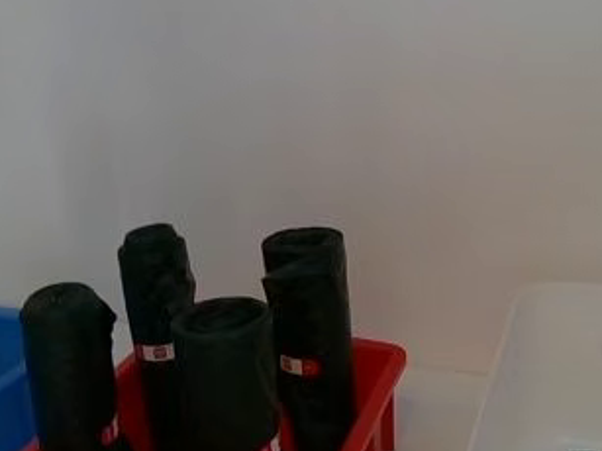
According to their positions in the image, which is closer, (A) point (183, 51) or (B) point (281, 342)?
(B) point (281, 342)

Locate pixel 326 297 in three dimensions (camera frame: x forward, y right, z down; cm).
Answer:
(43.6, 1.5, 4.0)

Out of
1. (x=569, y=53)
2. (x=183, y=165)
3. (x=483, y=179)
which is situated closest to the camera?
(x=569, y=53)

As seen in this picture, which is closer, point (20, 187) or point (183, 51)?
point (183, 51)

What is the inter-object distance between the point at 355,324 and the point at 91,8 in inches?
12.56

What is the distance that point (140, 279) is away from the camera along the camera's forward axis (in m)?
0.463

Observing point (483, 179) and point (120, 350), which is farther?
point (120, 350)

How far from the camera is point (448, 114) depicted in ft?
1.750

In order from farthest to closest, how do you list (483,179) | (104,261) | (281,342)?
1. (104,261)
2. (483,179)
3. (281,342)

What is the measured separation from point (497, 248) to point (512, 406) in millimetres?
134

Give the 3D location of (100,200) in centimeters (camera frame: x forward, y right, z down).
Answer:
(67.7, -16.7, -2.0)

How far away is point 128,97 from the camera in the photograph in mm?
627

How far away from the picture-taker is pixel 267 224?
2.053 ft

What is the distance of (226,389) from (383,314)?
28.3 centimetres

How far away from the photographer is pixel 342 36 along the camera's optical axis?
542mm

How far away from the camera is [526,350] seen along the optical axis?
0.475 meters

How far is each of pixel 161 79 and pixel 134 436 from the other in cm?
26.8

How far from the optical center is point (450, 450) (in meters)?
0.514

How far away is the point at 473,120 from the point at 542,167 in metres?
0.058

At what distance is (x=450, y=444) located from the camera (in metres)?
0.519

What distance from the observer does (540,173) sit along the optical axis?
20.60 inches

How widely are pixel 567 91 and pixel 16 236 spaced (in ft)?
1.634

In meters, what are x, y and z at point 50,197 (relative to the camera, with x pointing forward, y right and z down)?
(0.696, -0.215, -0.024)
